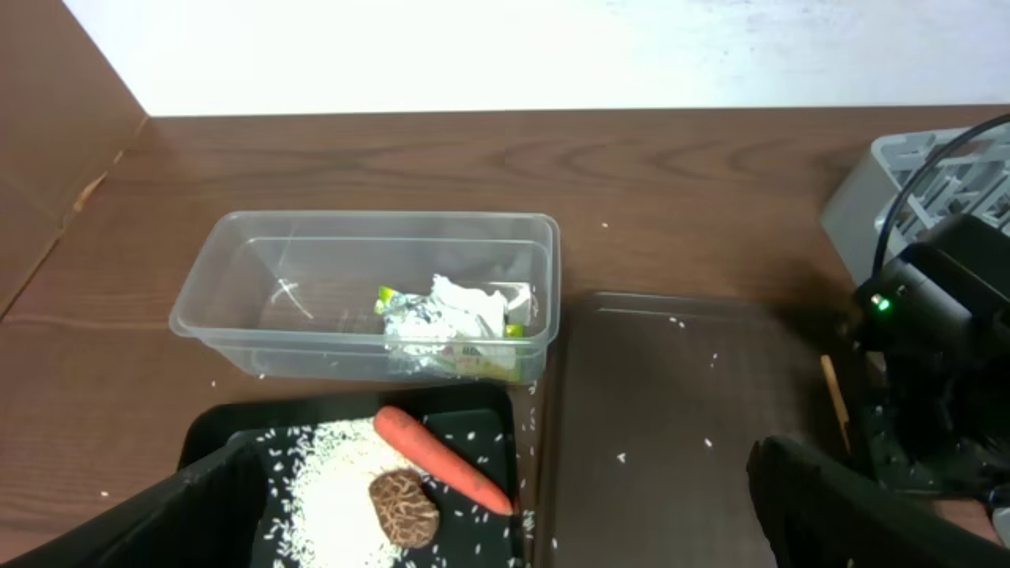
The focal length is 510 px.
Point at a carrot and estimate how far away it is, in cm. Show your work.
Position in the image: (401, 431)
Edges: (377, 412), (506, 515)
Span in the image = sqrt((506 - 377)^2 + (515 - 412)^2) = 165 px
Real span: about 13.4 cm
Depth = focal length * real span / span in the image = 510 * 13.4 / 165 = 41.4 cm
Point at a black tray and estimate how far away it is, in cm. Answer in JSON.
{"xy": [464, 409], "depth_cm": 45.6}
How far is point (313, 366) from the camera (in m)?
0.47
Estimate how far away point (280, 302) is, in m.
0.54
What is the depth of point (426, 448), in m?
0.42
